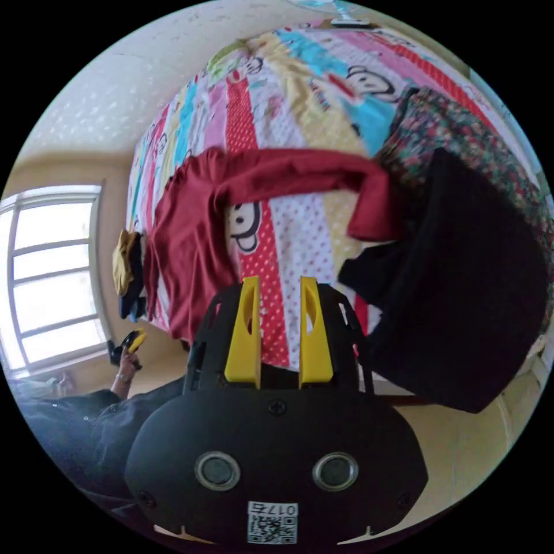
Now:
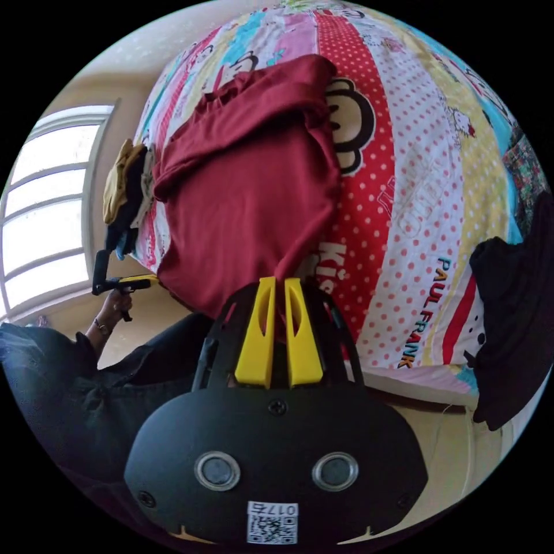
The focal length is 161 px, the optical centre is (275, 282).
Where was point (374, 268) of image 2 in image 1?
[279, 303]
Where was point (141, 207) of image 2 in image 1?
[145, 281]
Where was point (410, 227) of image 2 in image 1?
[293, 272]
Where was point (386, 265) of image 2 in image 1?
[286, 300]
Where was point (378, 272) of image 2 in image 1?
[283, 305]
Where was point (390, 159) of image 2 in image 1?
[273, 232]
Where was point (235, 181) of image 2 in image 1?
[201, 265]
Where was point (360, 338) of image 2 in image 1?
[288, 348]
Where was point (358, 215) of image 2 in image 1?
[262, 275]
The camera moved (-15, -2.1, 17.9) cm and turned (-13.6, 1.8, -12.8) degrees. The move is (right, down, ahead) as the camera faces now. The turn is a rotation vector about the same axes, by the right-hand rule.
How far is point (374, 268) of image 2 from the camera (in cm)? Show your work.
Same point in image 1: (279, 303)
Lens distortion: too large to triangulate
Estimated depth ≈ 21.0 cm
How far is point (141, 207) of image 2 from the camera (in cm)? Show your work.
Same point in image 1: (145, 281)
Lens distortion: too large to triangulate
Estimated depth ≈ 54.1 cm
